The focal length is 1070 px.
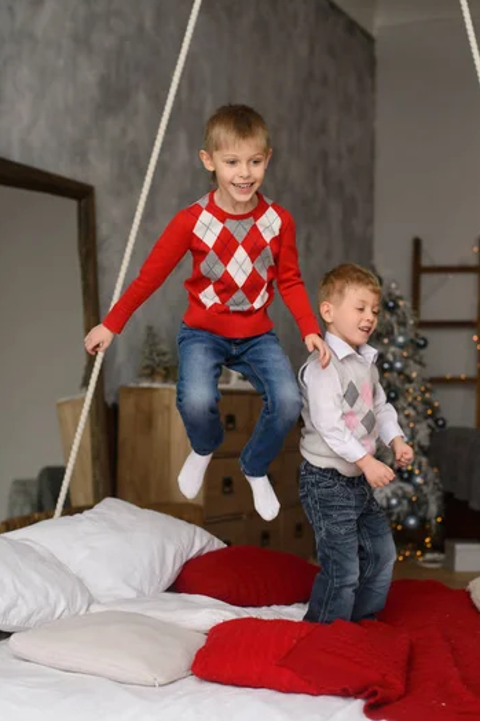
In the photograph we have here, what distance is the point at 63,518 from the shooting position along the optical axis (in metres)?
3.60

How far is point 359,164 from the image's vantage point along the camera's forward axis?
8.44 metres

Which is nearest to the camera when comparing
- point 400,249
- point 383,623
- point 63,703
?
point 63,703

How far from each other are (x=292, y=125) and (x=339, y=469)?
4.56 m

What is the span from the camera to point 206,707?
2.37m

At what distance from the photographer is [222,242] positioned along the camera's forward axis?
9.31 feet

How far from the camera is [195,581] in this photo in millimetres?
3517

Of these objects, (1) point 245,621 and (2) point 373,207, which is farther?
(2) point 373,207

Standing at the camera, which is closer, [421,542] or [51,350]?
[51,350]

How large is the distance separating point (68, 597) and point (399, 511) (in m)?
3.98

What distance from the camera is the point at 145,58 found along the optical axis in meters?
5.51

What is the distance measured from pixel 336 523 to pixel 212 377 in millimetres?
608

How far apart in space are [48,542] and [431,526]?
4090 millimetres

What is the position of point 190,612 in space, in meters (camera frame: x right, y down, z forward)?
(-0.14, 0.71, 3.01)

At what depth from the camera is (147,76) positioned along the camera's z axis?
553cm

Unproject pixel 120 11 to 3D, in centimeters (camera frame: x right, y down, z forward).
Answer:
(-59, -173, 529)

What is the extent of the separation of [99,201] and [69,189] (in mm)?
322

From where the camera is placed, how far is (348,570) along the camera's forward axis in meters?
3.08

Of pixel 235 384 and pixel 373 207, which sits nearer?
pixel 235 384

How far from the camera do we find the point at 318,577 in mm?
3161

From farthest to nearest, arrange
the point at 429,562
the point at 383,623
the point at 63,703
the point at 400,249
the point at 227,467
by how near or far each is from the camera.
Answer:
the point at 400,249, the point at 429,562, the point at 227,467, the point at 383,623, the point at 63,703

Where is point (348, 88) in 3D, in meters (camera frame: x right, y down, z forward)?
(0.84, -2.09, 8.21)

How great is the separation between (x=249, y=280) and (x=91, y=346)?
47 cm
